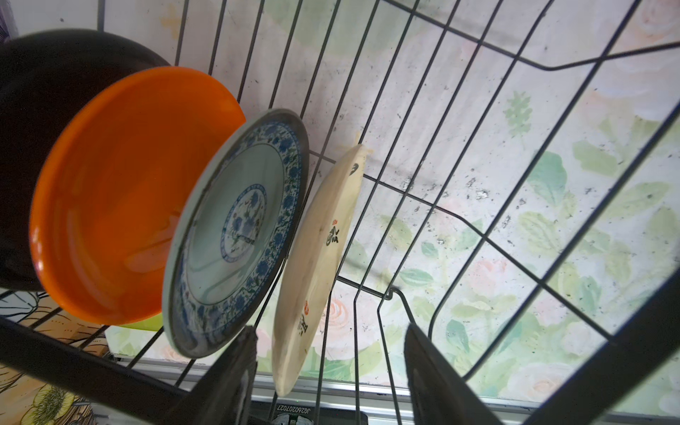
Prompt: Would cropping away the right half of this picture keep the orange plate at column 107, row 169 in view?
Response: yes

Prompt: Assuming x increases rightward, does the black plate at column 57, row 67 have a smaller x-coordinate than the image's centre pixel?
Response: yes

